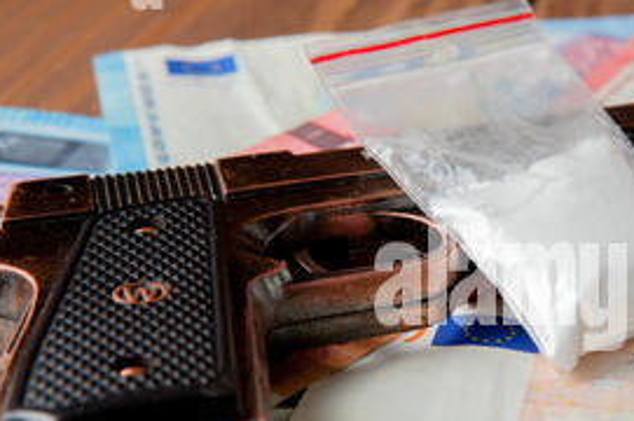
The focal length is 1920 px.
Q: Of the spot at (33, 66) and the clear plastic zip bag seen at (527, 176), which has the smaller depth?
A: the clear plastic zip bag seen at (527, 176)
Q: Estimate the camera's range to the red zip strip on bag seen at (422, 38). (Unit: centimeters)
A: 27.7 centimeters
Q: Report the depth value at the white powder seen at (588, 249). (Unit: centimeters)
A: 24.2 centimeters
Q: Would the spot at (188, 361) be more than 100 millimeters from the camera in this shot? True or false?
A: true
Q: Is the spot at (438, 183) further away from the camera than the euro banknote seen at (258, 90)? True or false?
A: false
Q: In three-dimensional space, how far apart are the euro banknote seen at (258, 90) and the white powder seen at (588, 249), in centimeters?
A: 9.4 centimeters
